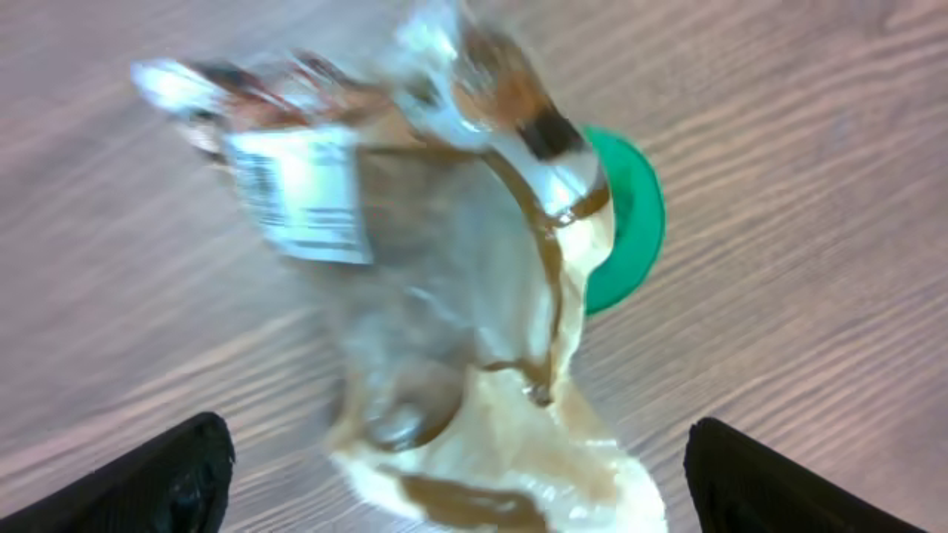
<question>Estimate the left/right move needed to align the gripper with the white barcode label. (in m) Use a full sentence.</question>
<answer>The left/right displacement of the white barcode label relative to the tool tip is 0.052 m to the left.</answer>
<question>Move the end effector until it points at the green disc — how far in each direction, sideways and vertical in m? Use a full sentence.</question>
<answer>The planar move that aligns the end effector with the green disc is 0.058 m to the right and 0.014 m up.</answer>
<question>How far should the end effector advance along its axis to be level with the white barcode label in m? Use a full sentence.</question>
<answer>Only counting the approach direction, the white barcode label is forward of the fingertip plane by 0.073 m.</answer>
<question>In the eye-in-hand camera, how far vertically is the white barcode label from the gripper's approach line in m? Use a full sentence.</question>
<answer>For the arm to point straight at the white barcode label, its up/down shift in the gripper's own frame is 0.029 m up.</answer>
